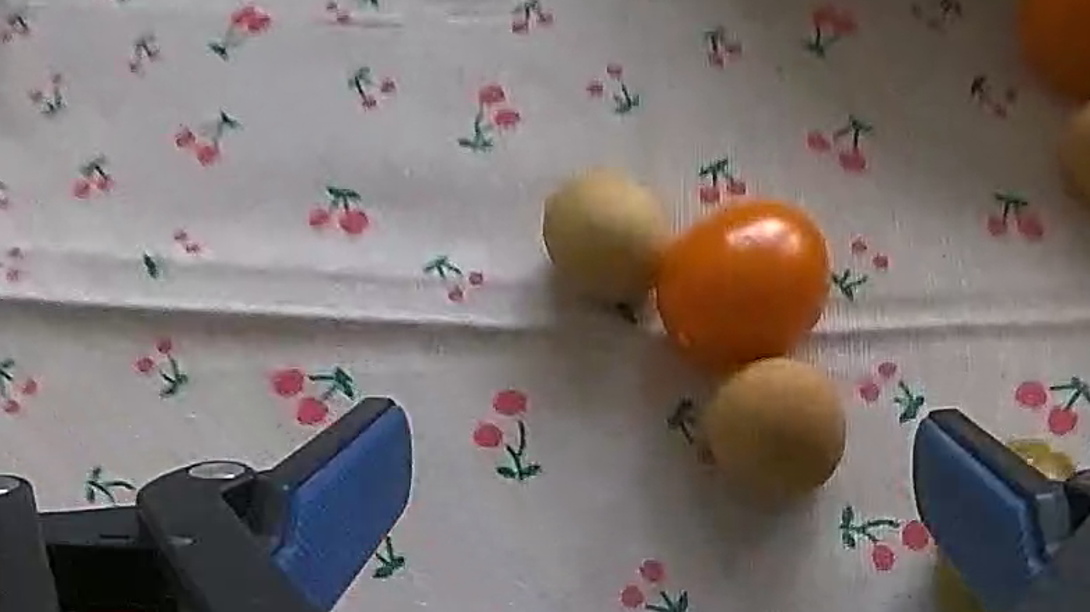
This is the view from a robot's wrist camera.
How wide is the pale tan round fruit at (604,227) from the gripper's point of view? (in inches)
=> roughly 1.0 inches
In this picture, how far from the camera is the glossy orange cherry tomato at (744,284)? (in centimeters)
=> roughly 18.9 centimeters
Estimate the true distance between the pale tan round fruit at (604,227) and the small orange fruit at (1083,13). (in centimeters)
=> roughly 12.4 centimeters
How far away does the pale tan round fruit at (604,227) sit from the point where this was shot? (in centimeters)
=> roughly 20.1 centimeters
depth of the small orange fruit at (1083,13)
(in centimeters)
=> roughly 22.9 centimeters
